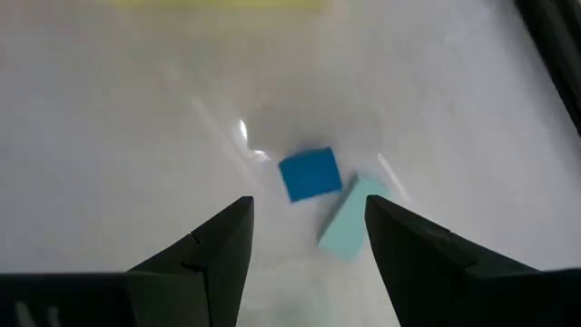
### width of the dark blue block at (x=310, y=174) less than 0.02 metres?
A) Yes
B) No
B

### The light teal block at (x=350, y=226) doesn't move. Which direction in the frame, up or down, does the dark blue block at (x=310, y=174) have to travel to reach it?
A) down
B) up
A

